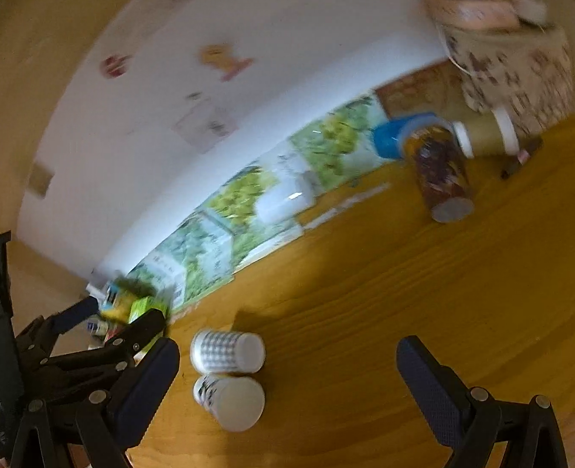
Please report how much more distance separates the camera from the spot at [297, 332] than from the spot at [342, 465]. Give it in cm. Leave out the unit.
13.4

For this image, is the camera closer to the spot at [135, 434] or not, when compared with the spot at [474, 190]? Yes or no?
Yes.

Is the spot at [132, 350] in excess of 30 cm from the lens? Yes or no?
No.

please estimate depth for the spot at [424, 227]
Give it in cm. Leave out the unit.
29.9

